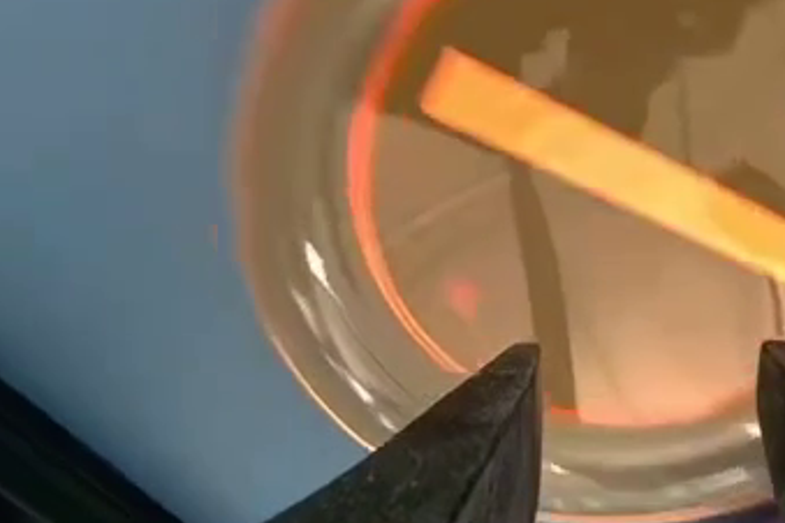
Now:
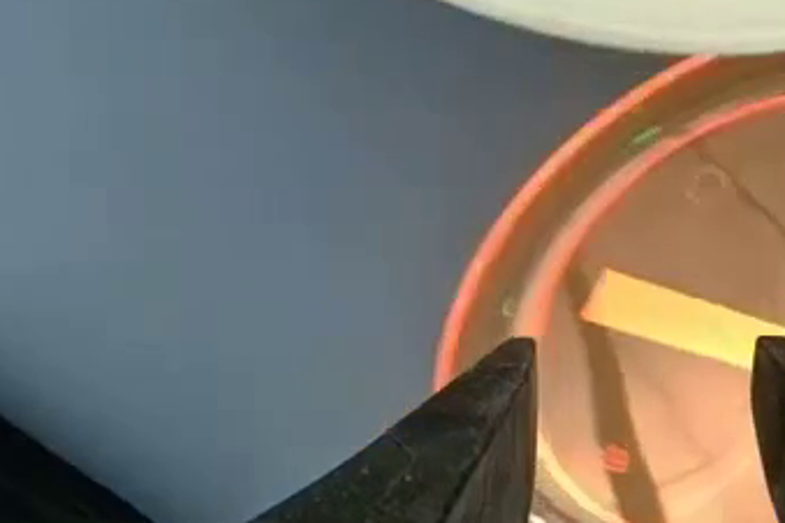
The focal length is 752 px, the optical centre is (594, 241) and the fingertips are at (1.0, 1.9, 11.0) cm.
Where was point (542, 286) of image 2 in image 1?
[370, 63]
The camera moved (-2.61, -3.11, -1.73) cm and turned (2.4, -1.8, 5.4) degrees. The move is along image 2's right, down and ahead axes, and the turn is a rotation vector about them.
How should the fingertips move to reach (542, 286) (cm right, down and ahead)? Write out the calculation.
In image 1: (370, 63)
Lens distortion: small
Corrected for the turn = (370, 63) rotated by (-2.4, 1.8, -5.4) degrees = (383, 118)
Parallax in y = 118 - 286 = -168 px
Pixels from centre = 118 - 241 = -123 px
Depth = (focal length * move down - pixels from centre * move ahead) / parallax = (752 * (-3.11) - (-123) * (-1.73)) / (-168) = (-2338.72 - 212.79) / (-168) = -2551.51 / (-168) = 15.2 cm
Right of the camera = (x - centre x) * depth / focal length = (542 - 594) * 15.2 / 752 = -1.1 cm
Down from the camera = (y - centre y) * depth / focal length = (286 - 241) * 15.2 / 752 = 0.9 cm
From the fingertips = (right, down, depth) - fingertips = (-1.1, 0.9, 15.2) - (1.0, 1.9, 11.0) = (-2.1, -1.0, 4.2) cm
Between the fingers? no
